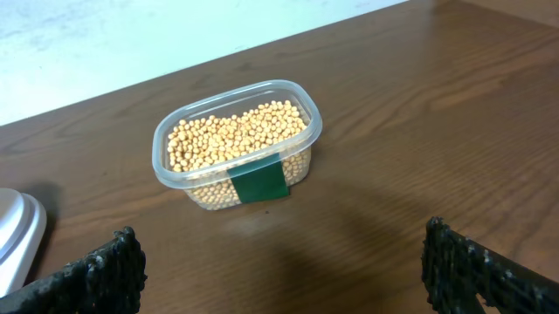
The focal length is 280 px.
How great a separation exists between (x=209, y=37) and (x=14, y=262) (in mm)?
447

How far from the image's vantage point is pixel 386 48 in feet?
1.553

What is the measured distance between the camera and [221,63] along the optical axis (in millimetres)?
556

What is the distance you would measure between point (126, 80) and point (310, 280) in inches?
20.24

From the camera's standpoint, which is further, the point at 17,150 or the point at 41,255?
the point at 17,150

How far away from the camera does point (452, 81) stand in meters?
0.372

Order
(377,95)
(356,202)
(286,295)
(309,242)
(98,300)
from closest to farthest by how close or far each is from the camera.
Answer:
(98,300) → (286,295) → (309,242) → (356,202) → (377,95)

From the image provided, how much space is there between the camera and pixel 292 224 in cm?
26.3

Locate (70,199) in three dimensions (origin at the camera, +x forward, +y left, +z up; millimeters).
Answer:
(350, 257, -55)

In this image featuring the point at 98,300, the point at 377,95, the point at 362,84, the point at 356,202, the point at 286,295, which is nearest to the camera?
the point at 98,300

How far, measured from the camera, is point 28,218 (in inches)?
11.60

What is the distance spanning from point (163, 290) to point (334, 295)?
5.65 inches

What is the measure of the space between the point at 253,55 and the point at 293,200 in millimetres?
369

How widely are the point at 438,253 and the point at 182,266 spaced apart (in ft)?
0.736

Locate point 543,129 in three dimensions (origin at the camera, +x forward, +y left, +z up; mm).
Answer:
(286, -272, 26)

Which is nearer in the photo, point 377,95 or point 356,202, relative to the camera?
point 356,202

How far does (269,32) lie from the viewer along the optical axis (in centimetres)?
57.5

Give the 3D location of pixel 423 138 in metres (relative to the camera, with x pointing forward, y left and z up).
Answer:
(0.310, -0.161, 0.019)

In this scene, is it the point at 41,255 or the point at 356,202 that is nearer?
the point at 356,202

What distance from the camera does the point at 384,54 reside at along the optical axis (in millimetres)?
460

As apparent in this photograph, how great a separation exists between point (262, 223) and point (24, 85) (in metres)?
0.526

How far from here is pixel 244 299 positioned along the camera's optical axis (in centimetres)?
22.2

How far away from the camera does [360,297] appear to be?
207 millimetres
